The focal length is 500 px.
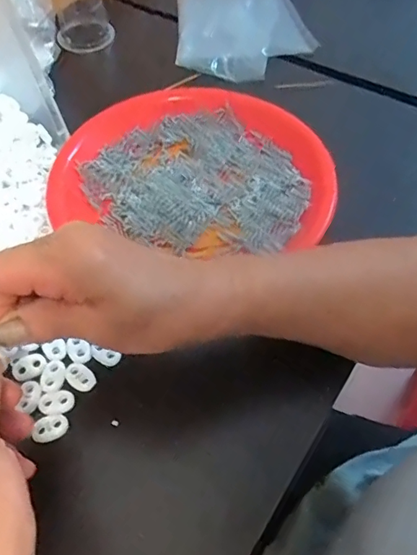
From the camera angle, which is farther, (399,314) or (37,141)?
(37,141)

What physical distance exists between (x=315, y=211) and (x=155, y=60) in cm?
32.4

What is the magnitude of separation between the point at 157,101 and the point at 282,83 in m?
0.146

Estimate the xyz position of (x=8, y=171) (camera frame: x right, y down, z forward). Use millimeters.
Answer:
(-167, -88, 415)

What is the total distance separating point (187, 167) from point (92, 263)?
0.716 feet

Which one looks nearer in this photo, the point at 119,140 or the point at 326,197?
the point at 326,197

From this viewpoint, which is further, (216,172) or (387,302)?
(216,172)

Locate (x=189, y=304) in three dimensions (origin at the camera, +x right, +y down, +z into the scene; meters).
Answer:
(-0.010, 0.014, 0.251)

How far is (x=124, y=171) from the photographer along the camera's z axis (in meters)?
0.441

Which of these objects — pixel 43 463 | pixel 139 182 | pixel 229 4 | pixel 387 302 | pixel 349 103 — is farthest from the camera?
pixel 229 4

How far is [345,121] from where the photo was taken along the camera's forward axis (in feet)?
1.783

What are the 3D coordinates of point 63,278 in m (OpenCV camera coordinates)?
(-0.069, 0.001, 0.236)

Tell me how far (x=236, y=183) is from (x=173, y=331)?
8.34 inches

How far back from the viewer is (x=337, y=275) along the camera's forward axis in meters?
0.301

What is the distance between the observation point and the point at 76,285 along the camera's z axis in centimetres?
23.6

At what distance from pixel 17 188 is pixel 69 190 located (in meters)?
0.042

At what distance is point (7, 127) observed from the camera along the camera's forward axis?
0.428 meters

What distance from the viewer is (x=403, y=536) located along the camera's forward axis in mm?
265

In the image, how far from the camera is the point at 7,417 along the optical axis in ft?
0.888

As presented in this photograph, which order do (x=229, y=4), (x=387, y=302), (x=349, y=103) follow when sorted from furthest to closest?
(x=229, y=4) → (x=349, y=103) → (x=387, y=302)

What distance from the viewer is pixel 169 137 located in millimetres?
466

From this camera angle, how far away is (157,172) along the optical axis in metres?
0.433

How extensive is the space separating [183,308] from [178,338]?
18 mm
